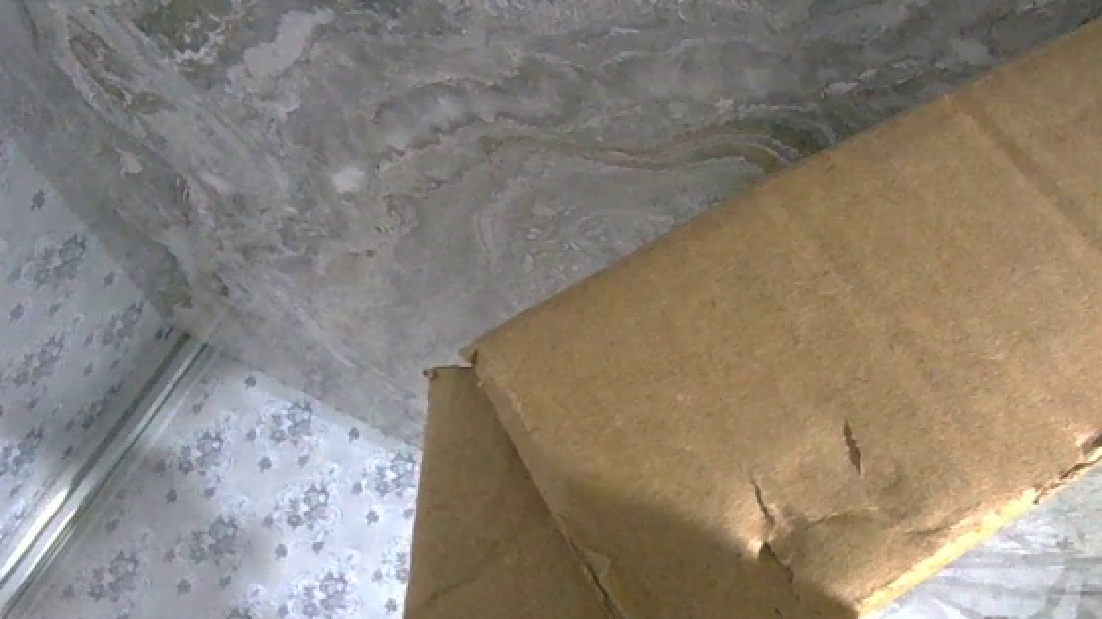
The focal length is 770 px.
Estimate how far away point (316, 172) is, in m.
0.35
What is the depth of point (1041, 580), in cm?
40.7
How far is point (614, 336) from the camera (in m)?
0.09
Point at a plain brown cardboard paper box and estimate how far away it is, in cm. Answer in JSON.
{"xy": [702, 458], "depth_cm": 8.6}
